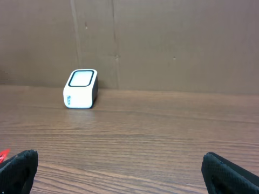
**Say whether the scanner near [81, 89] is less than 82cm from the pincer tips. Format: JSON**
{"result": true}

